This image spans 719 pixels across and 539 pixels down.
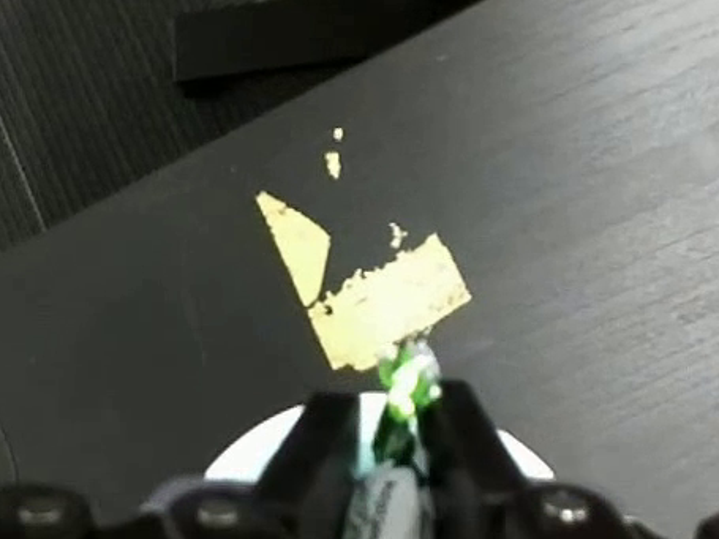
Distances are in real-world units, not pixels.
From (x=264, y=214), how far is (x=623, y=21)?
0.415 feet

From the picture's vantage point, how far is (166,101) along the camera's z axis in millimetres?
1224

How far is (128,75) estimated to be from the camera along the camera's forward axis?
4.055ft

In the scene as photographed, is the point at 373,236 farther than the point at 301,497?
Yes

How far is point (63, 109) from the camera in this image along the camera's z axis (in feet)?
4.061

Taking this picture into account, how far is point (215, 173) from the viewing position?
39.3 cm

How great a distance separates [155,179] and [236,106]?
0.827m

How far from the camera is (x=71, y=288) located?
1.282ft

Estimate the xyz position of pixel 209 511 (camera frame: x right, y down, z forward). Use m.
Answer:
(-0.016, 0.026, 0.122)

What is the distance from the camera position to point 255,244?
0.387 meters

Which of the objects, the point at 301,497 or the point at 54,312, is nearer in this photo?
the point at 301,497

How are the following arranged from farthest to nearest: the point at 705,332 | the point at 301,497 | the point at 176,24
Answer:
the point at 176,24
the point at 705,332
the point at 301,497

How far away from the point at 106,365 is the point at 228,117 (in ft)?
2.776

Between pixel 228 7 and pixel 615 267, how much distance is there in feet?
2.787

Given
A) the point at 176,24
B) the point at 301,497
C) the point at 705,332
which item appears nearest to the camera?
the point at 301,497

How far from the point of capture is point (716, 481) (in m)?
0.357

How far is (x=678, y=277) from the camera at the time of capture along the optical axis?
0.370 m

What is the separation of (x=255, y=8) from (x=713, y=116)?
824 mm

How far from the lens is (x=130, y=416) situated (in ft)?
1.248

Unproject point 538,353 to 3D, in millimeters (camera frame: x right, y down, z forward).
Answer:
(53, 26, 370)

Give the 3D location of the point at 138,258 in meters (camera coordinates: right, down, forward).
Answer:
(-0.075, -0.004, 0.390)
